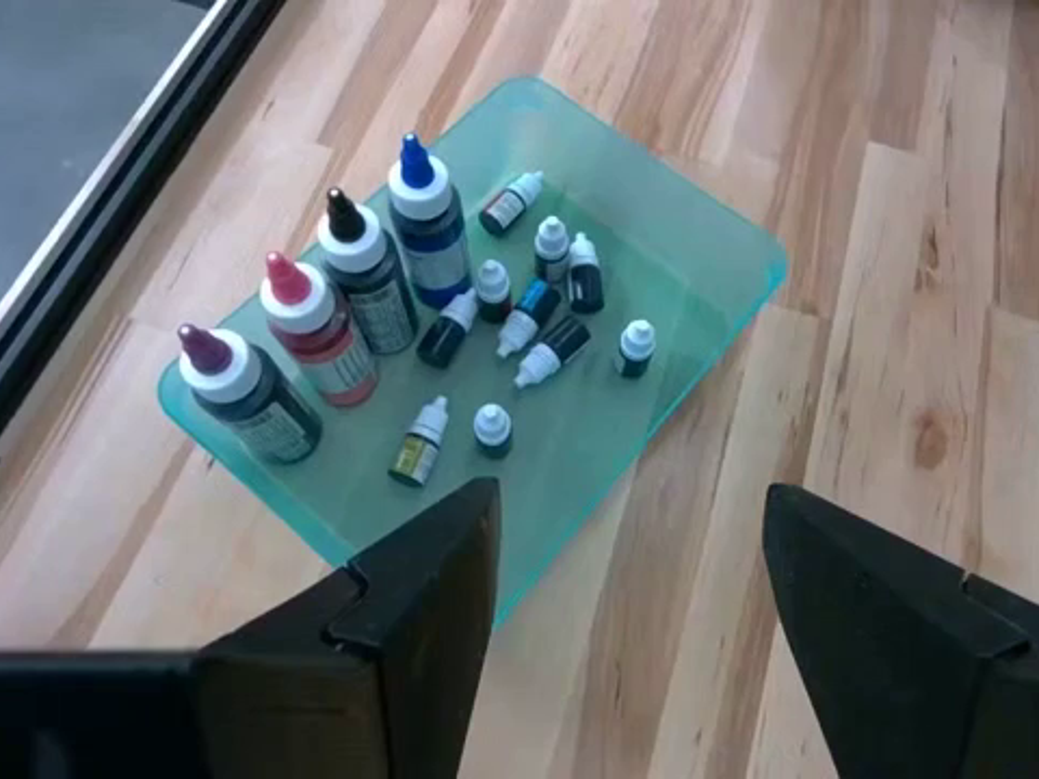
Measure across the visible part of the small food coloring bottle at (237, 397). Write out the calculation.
Real size ≈ 3.3 cm
Edge pixels: (216, 419), (273, 362)
Size in the image = √((273 - 216)² + (419 - 362)²) = 81 px
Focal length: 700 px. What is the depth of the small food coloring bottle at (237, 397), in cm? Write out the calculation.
Distance = focal length · real size / size in the image = 700 · 3.3 / 81 = 28.5 cm
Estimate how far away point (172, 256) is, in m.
0.405
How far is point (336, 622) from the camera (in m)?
0.063
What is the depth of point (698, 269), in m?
0.419
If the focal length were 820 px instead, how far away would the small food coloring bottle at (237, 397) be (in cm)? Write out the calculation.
Distance = focal length · real size / size in the image = 820 · 3.3 / 81 = 33.4 cm
